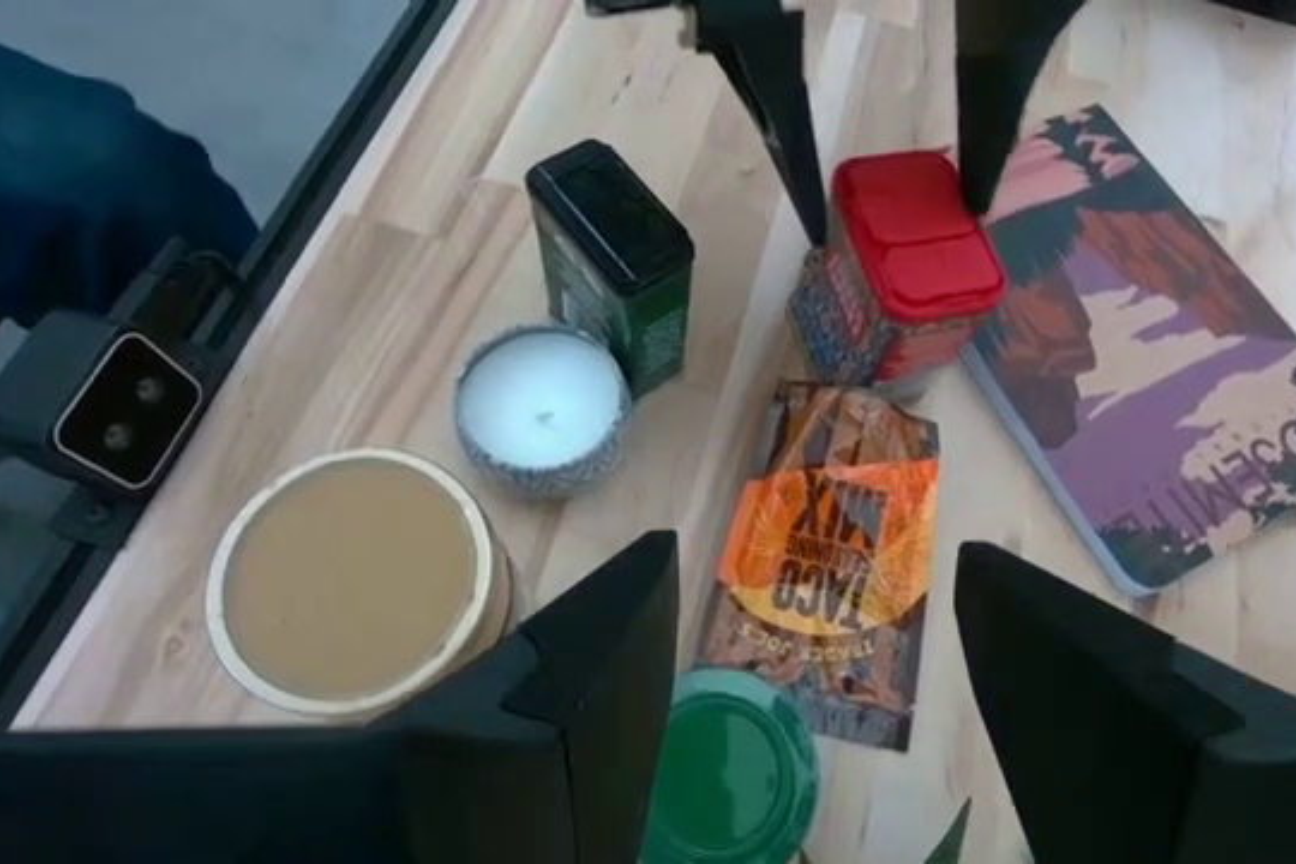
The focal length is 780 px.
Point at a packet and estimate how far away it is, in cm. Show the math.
Position in the image: (834, 553)
Edge pixels: (726, 540), (931, 581)
Span in pixels = √((931 − 726)² + (581 − 540)²) = 209 px
Physical span ≈ 7.8 cm
Distance from the camera = focal length × physical span ÷ span in pixels = 780 × 7.8 ÷ 209 = 29.1 cm
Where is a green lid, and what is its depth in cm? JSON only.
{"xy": [728, 774], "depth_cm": 16.3}
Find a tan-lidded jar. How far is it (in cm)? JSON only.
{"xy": [351, 589], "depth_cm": 16.7}
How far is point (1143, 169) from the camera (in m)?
0.388
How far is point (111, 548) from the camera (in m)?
0.262
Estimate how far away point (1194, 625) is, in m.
0.301
